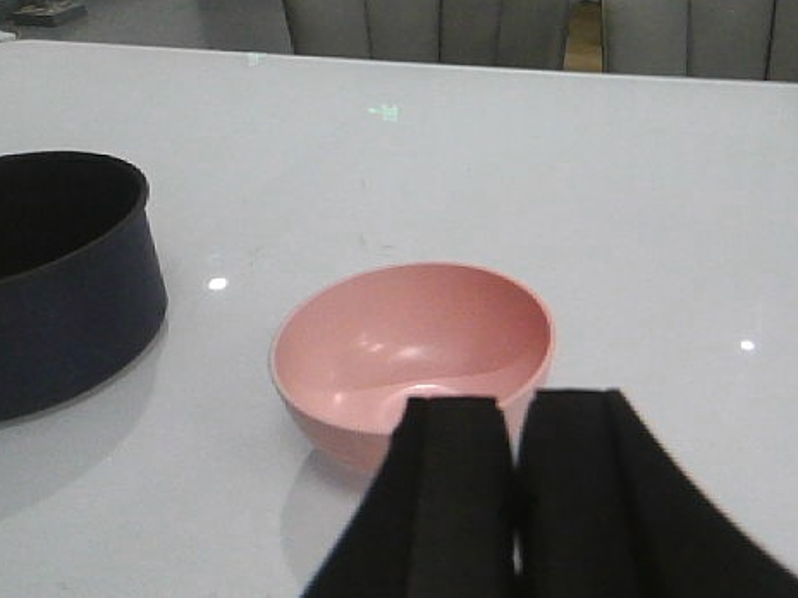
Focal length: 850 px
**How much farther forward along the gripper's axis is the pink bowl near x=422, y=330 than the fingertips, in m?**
0.312 m.

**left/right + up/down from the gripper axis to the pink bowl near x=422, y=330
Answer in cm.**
To center the pink bowl near x=422, y=330 on the tool axis, the gripper moves 4.5 cm left and 14.3 cm down.

